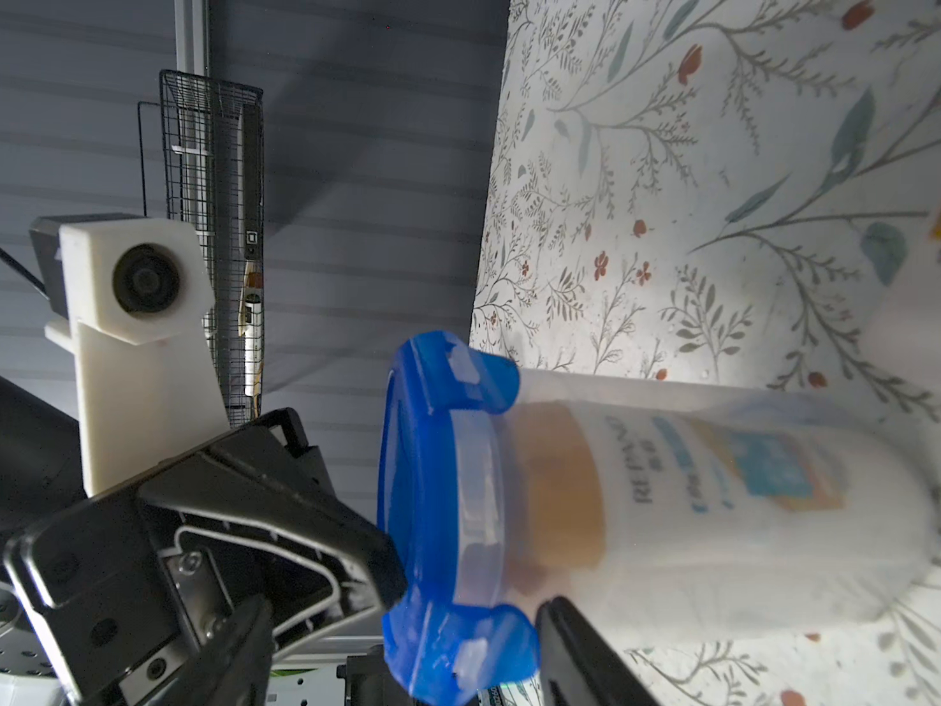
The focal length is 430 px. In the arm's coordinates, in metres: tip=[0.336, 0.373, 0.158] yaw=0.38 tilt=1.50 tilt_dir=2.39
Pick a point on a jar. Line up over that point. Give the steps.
Jar: pixel (776, 590)
Going straight down, the gripper lands at: (411, 620)
Error right in the image ≈ 0.000 m
Error up in the image ≈ 0.010 m
Image right, in the arm's axes = (cos(yaw), sin(yaw)) = (cos(0.38), sin(0.38)) = (0.929, 0.371)
Image up, in the arm's axes = (-sin(yaw), cos(yaw)) = (-0.371, 0.929)
Move = error right × image right + error up × image up = 0.000 × (0.929, 0.371) + 0.010 × (-0.371, 0.929) = (-0.004, 0.009) m
Goal = tip + move = (0.336, 0.373) + (-0.004, 0.009) = (0.332, 0.382) m
Length of the move = √((-0.004)² + 0.009²) = 0.010 m
Already lined up (within 0.02 m)? 0.010 < 0.02, so yes
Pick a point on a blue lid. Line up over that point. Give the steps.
Blue lid: pixel (438, 464)
Going straight down, the gripper lands at: (411, 620)
Error right in the image ≈ 0.020 m
Error up in the image ≈ 0.025 m
Image right, in the arm's axes = (cos(yaw), sin(yaw)) = (cos(0.38), sin(0.38)) = (0.929, 0.371)
Image up, in the arm's axes = (-sin(yaw), cos(yaw)) = (-0.371, 0.929)
Move = error right × image right + error up × image up = 0.020 × (0.929, 0.371) + 0.025 × (-0.371, 0.929) = (0.009, 0.031) m
Goal = tip + move = (0.336, 0.373) + (0.009, 0.031) = (0.345, 0.404) m
Length of the move = √(0.009² + 0.031²) = 0.032 m
Already lined up (within 0.02 m)? 0.032 ≥ 0.02, so no
